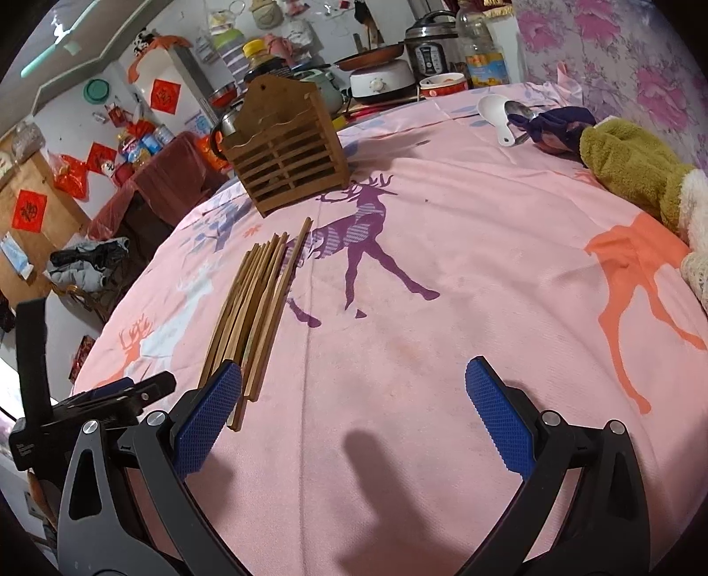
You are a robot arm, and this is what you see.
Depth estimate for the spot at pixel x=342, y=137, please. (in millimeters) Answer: 526 millimeters
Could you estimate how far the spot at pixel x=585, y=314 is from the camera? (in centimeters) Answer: 11.2 centimeters
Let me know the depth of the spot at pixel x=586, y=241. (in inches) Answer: 5.4 inches
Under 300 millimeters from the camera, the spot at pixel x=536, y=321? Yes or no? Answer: yes
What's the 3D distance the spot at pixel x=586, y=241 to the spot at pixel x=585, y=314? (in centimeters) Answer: 6.2 centimeters
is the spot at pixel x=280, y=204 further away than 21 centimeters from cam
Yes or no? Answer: yes
